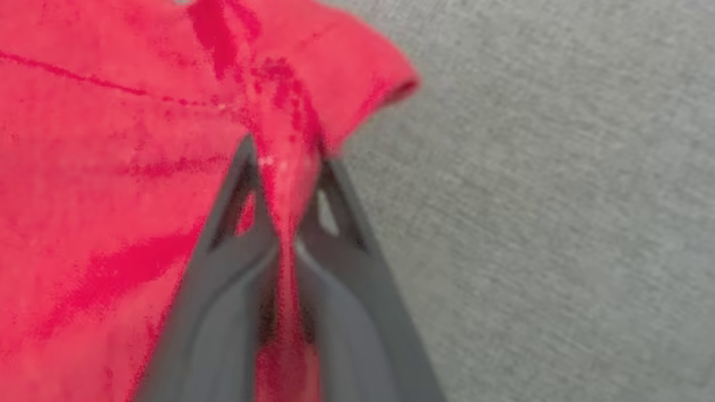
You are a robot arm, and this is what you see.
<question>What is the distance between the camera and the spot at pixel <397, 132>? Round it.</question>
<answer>0.18 m.</answer>
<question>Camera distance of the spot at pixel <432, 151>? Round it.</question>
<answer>0.18 m.</answer>
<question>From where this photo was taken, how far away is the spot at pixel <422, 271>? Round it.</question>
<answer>0.18 m.</answer>
